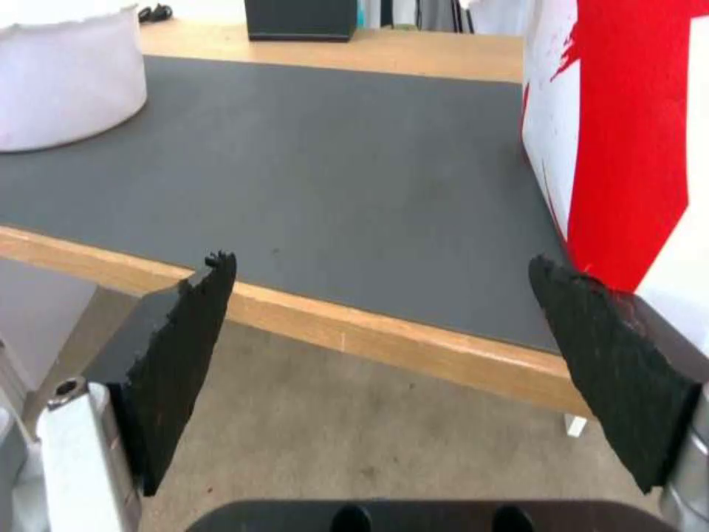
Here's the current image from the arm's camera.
Prompt: Does point <24, 352> lie farther from the camera than point <578, 216>? (yes/no)
Response: Yes

Prompt: For this image, determine the depth of point <316, 391>. Reply in plain English.
Response: The depth at point <316, 391> is 123.4 centimeters.

Prompt: Can you measure point <578, 216> to point <316, 391>? Reply in plain English.
Response: A string stretched from point <578, 216> to point <316, 391> would measure 110.0 centimeters.

Prompt: Point <134, 355> vs point <395, 418>: is the first one nearer the camera? (yes/no)
Response: Yes

